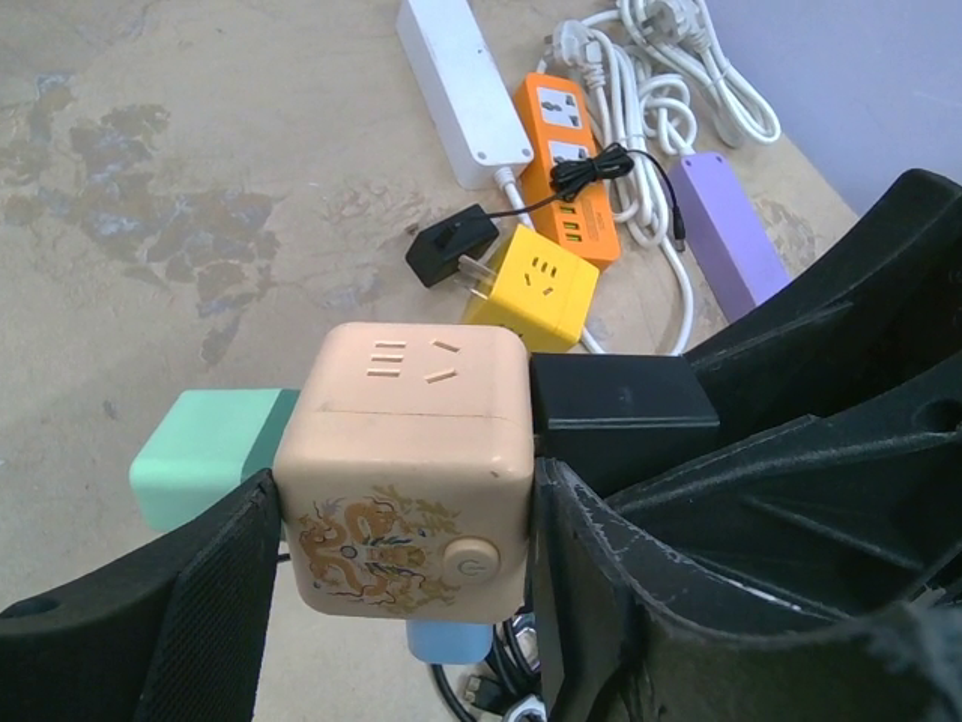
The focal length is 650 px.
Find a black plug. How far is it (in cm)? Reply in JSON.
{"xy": [460, 236], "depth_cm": 39.3}
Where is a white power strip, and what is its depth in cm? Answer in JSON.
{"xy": [447, 51], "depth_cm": 45.5}
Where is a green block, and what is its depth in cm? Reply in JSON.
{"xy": [217, 436], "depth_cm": 15.7}
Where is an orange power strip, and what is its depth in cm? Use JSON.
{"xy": [549, 98], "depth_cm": 47.6}
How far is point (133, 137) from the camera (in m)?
0.380
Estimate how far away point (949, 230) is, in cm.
16.5
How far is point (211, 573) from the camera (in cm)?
9.8
